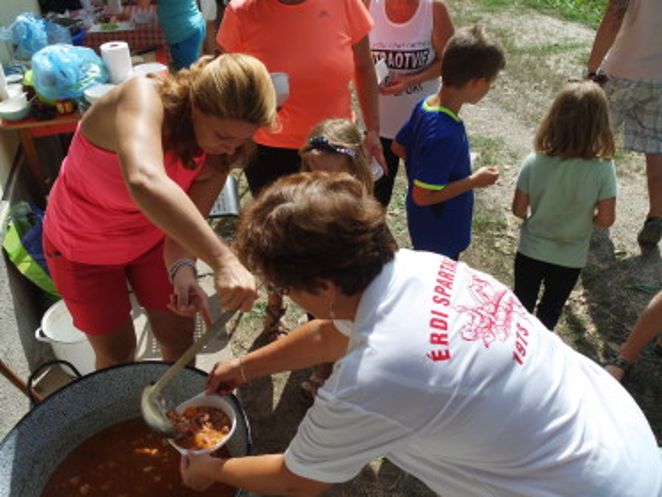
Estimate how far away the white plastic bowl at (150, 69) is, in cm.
400.4
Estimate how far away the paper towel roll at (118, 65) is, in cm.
387.9
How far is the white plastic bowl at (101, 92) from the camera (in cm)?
360.9
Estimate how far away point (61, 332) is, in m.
2.820
